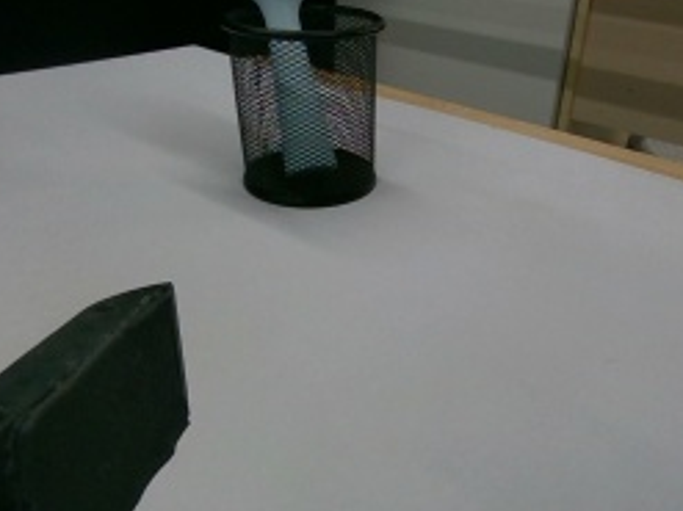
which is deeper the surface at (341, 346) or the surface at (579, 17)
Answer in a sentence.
It's the surface at (579, 17).
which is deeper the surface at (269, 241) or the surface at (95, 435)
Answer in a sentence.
It's the surface at (269, 241).
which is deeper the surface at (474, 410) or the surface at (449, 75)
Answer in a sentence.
It's the surface at (449, 75).
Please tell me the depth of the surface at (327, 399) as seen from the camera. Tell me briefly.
About 21.9 centimetres from the camera.
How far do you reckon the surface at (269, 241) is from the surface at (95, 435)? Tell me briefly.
Straight line: 25.1 centimetres.
